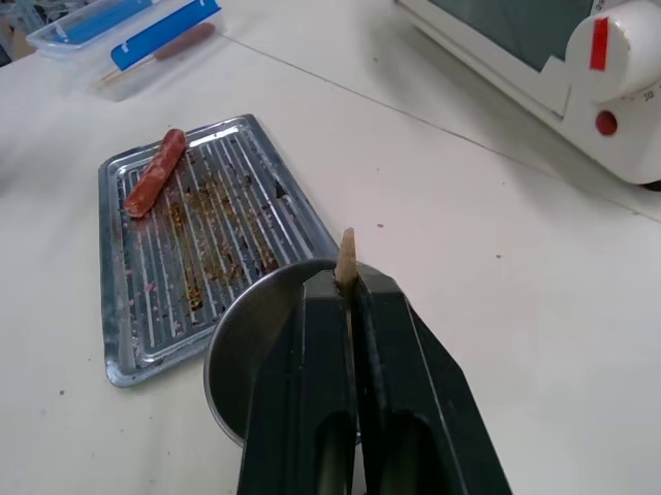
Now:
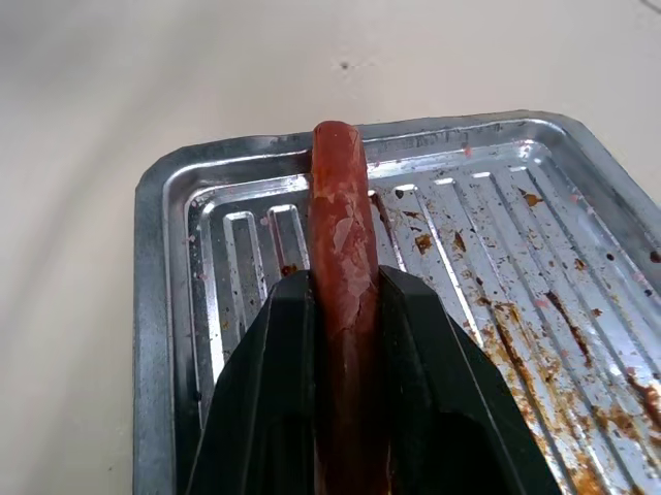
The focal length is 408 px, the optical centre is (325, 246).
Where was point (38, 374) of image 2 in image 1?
[76, 226]
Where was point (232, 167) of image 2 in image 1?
[132, 157]
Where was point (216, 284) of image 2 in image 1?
[126, 188]
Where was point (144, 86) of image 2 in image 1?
[101, 150]
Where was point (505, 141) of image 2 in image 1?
[228, 128]
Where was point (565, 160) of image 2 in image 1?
[248, 127]
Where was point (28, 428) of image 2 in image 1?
[75, 237]
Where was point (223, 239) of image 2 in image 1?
[129, 178]
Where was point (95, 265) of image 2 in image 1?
[90, 198]
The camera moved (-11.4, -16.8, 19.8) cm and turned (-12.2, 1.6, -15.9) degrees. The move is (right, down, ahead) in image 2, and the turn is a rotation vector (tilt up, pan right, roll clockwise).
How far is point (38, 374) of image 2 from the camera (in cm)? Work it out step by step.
Match in image 1: (76, 226)
Lens distortion: small
Without the rotation = (76, 226) rotated by (12.2, -1.6, 15.9) degrees = (75, 61)
Parallax in y = 61 - 374 = -313 px
Pixels from centre = 61 - 246 = -185 px
Depth = (focal length * move down - pixels from centre * move ahead) / parallax = (408 * (-16.8) - (-185) * 19.8) / (-313) = (-6854.4 - (-3663)) / (-313) = -3191.4 / (-313) = 10.2 cm
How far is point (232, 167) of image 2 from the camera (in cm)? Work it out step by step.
Match in image 1: (132, 157)
Lens distortion: small
Without the rotation = (132, 157) rotated by (12.2, -1.6, 15.9) degrees = (148, 1)
Parallax in y = 1 - 167 = -166 px
Pixels from centre = 1 - 246 = -245 px
Depth = (focal length * move down - pixels from centre * move ahead) / parallax = (408 * (-16.8) - (-245) * 19.8) / (-166) = (-6854.4 - (-4851)) / (-166) = -2003.4 / (-166) = 12.1 cm
